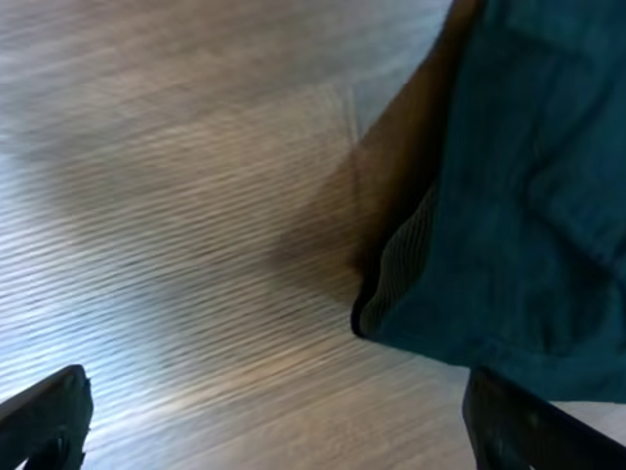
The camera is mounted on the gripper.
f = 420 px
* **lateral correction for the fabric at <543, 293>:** right
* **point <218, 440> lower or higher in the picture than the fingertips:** lower
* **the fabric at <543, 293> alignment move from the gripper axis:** right by 11.6 cm / down by 3.2 cm
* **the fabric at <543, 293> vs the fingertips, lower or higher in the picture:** higher
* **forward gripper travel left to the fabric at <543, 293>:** 8.5 cm
